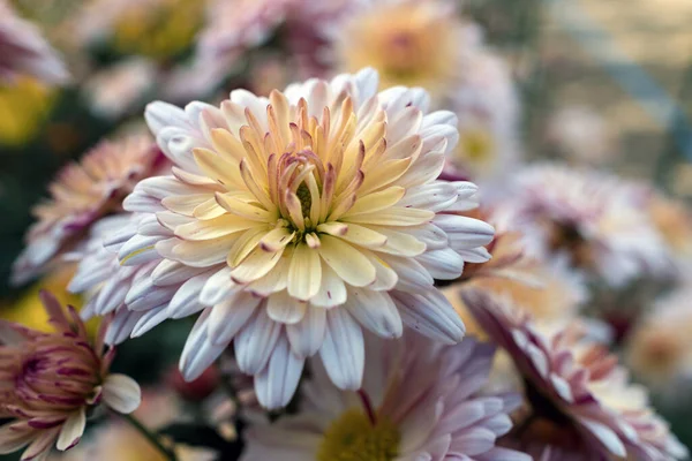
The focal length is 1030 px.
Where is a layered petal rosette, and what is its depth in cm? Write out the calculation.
Position in the image: (303, 225)
Edges: (120, 259), (476, 190)
Size in the image = √((476 − 120)² + (259 − 190)²) = 363 px
Real size ≈ 6.5 cm
Distance from the camera = focal length × real size ÷ size in the image = 1030 × 6.5 ÷ 363 = 18.4 cm
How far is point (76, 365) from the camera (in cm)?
19.3
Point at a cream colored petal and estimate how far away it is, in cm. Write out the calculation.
Position in the image: (376, 201)
Edges: (343, 216), (405, 190)
Size in the image = √((405 − 343)² + (216 − 190)²) = 67 px
Real size ≈ 1.2 cm
Distance from the camera = focal length × real size ÷ size in the image = 1030 × 1.2 ÷ 67 = 18.4 cm
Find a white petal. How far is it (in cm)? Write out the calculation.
Position in the image: (343, 350)
Edges: (338, 308), (348, 390)
Size in the image = √((348 − 338)² + (390 − 308)²) = 83 px
Real size ≈ 1.4 cm
Distance from the camera = focal length × real size ÷ size in the image = 1030 × 1.4 ÷ 83 = 17.4 cm
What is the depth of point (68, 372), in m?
0.191
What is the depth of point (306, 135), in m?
0.187
